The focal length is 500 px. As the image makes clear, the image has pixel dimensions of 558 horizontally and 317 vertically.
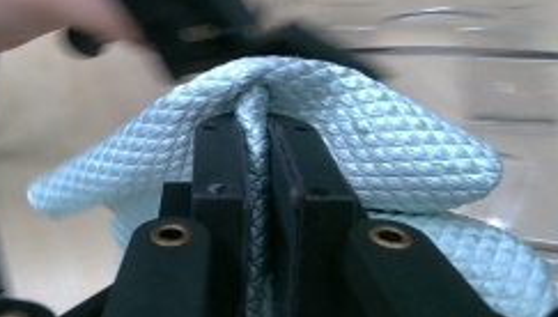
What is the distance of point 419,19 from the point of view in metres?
0.363

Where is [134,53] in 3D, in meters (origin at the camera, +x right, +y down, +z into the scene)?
(-0.107, -0.078, 0.356)

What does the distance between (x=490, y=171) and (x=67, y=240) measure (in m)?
0.238

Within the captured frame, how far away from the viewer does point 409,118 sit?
10.0 centimetres

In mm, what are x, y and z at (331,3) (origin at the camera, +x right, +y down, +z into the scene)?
(39, -117, 378)

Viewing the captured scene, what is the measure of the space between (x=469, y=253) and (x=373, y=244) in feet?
0.115

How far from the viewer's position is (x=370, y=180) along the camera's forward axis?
103mm

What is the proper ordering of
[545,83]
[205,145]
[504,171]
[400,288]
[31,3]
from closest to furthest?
[400,288] < [205,145] < [31,3] < [504,171] < [545,83]

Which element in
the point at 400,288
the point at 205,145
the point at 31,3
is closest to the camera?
the point at 400,288

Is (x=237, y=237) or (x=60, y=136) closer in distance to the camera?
(x=237, y=237)

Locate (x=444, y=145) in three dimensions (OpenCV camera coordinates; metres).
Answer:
(0.031, -0.003, 0.100)

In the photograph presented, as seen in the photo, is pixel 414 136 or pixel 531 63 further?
pixel 531 63

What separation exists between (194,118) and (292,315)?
4.0cm

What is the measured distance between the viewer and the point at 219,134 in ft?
0.298

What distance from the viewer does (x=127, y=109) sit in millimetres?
326

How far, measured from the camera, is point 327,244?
75mm

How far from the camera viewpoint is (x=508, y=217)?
27.6 centimetres

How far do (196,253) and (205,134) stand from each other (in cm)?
3.1

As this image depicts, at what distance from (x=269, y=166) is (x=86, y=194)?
3.8 cm

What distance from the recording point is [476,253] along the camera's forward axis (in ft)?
0.315

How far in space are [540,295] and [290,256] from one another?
0.044 metres

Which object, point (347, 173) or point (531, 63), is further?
point (531, 63)

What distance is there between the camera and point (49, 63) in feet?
1.166
